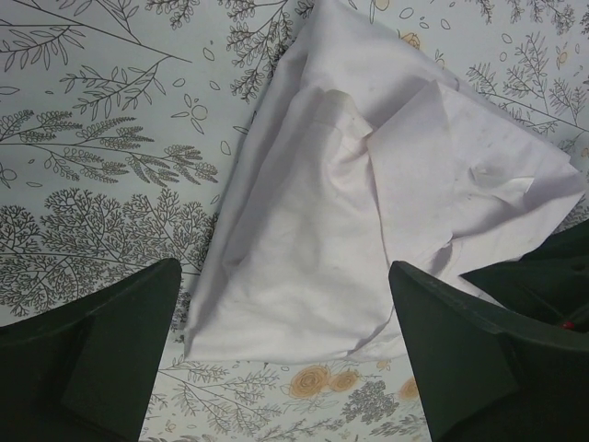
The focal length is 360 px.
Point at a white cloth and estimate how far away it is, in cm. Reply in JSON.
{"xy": [363, 175], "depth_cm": 19.9}
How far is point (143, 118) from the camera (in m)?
0.184
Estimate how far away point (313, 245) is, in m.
0.209
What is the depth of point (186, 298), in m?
0.241
